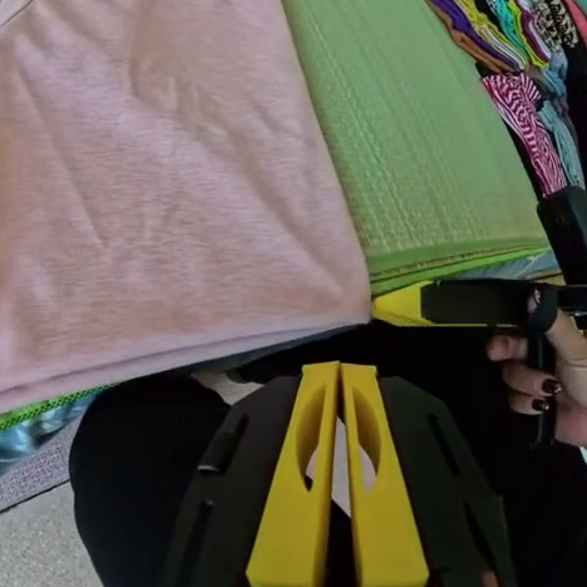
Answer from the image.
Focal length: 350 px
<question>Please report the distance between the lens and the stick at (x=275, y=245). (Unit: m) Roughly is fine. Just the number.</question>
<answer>not found</answer>
